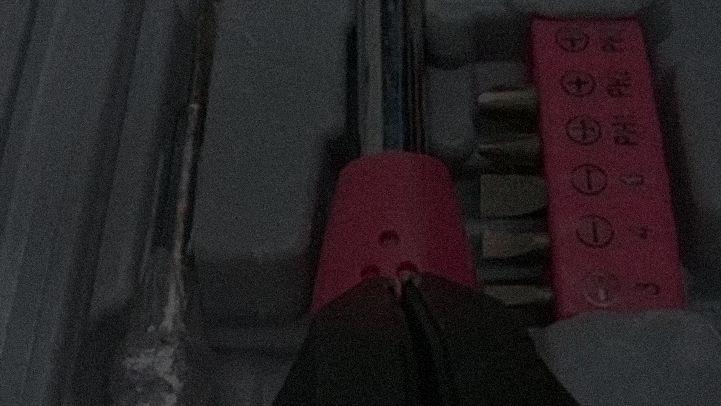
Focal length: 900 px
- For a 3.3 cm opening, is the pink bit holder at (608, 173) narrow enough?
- yes
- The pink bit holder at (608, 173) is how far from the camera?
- That's 11.7 cm.
